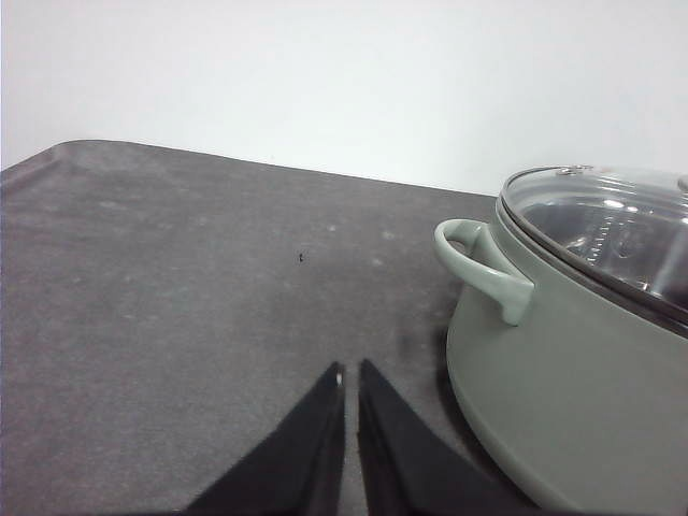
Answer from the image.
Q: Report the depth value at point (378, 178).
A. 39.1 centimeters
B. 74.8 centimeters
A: B.
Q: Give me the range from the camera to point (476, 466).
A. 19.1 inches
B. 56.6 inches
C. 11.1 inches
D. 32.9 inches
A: C.
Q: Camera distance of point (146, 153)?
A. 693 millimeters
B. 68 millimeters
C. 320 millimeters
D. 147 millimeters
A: A.
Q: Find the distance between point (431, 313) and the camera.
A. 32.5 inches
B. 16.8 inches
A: B.
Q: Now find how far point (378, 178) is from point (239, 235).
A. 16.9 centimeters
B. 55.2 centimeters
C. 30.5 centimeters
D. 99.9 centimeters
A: C.
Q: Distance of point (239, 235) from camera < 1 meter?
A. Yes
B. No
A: A.
